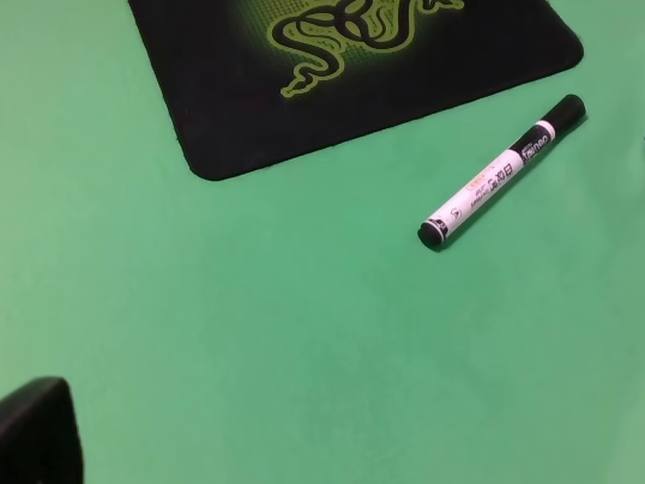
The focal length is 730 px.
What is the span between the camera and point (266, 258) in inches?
16.30

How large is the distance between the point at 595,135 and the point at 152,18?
311 mm

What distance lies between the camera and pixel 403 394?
0.370 m

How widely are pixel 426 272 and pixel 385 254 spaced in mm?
25

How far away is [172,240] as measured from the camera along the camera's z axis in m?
0.421

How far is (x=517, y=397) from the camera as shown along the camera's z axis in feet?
1.208

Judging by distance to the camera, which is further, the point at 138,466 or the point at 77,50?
the point at 77,50

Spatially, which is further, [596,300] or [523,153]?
[523,153]

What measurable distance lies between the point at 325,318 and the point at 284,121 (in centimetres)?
14.1

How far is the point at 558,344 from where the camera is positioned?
383 mm

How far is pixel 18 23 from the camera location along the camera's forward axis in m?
0.519

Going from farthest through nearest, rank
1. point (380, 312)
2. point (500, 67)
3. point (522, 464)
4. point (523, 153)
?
1. point (500, 67)
2. point (523, 153)
3. point (380, 312)
4. point (522, 464)

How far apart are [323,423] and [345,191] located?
0.143 metres

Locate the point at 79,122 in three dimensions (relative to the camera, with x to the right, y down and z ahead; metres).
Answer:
(-0.154, -0.076, 0.470)

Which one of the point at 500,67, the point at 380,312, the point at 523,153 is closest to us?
the point at 380,312

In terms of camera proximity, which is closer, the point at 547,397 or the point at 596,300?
the point at 547,397

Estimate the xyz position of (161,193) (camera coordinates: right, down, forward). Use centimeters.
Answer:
(-9.6, -2.9, 44.0)

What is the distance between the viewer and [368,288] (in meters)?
0.403

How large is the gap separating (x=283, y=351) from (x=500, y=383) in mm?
113

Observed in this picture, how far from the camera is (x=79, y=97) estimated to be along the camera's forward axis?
0.482m

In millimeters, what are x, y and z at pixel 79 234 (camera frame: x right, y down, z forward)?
(-139, -5, 425)

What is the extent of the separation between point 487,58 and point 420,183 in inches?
4.62

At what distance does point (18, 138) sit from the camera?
1.521 feet
